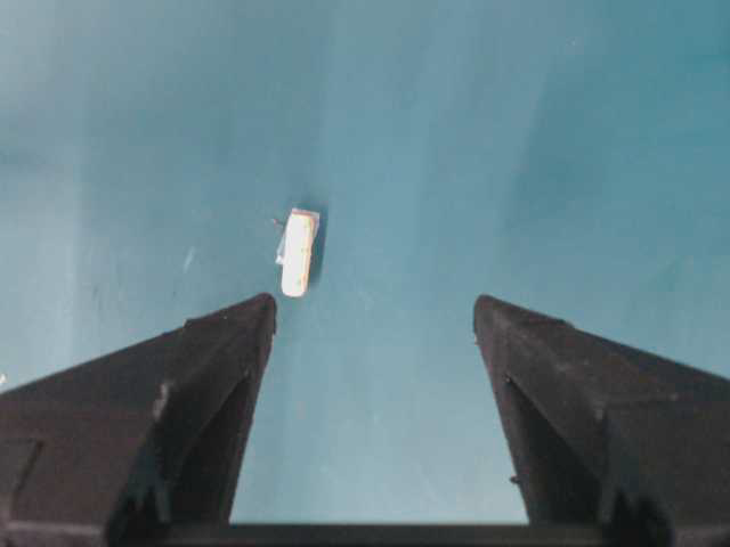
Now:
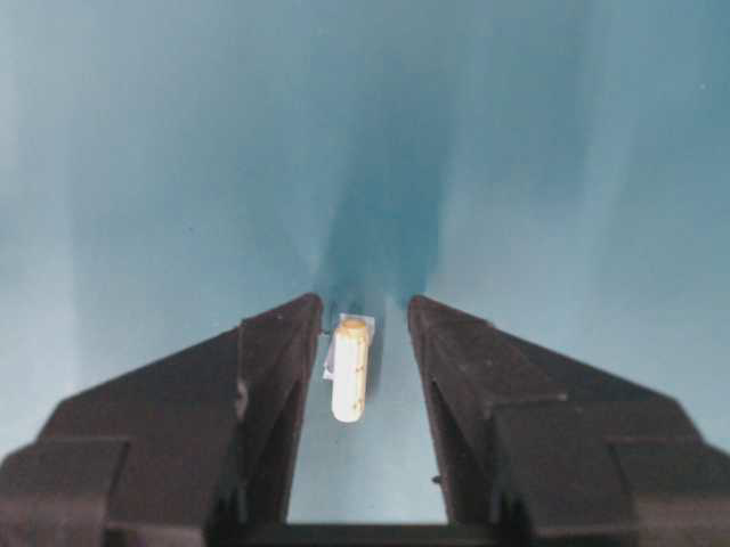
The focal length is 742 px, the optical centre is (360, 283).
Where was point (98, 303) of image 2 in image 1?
[114, 196]
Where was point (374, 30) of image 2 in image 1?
out of view
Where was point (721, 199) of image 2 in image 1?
[597, 148]
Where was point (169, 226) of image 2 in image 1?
[174, 138]
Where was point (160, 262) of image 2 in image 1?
[165, 166]
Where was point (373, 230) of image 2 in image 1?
[330, 153]
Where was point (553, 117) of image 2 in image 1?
[469, 75]
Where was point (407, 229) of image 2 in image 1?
[356, 154]
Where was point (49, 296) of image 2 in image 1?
[77, 188]
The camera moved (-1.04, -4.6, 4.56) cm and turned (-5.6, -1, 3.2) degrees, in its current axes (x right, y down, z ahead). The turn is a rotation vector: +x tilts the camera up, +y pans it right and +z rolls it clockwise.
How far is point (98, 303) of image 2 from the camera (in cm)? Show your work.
Match in image 1: (114, 196)
Lens distortion: small
Corrected for the turn = (114, 196) rotated by (5.6, 1, -3.2) degrees = (118, 136)
Shift in y = 136 − 303 = -167 px
Pixels from centre = 136 − 283 = -147 px
Depth = (focal length × move down − pixels from centre × move ahead) / shift = (742 × (-4.6) − (-147) × 4.56) / (-167) = (-3413.2 − (-670.32)) / (-167) = -2742.88 / (-167) = 16.4 cm
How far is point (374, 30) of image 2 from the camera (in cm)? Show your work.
Match in image 1: out of view, so can't triangulate
Depth by eye ≈ 15.1 cm
